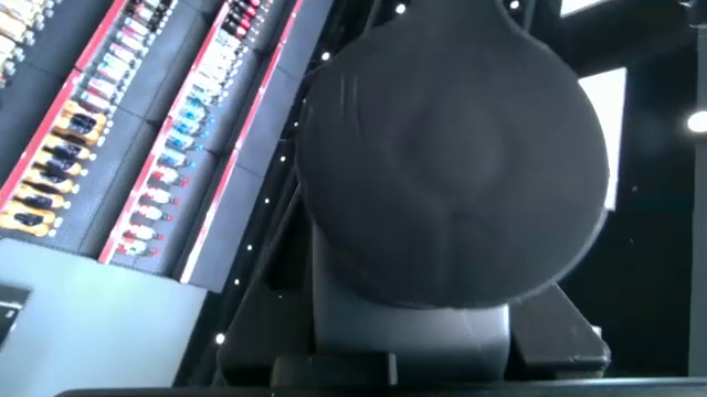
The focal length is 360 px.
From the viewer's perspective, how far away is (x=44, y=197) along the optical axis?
1826mm

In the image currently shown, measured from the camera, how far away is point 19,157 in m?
1.789

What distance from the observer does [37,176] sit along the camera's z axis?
6.005ft
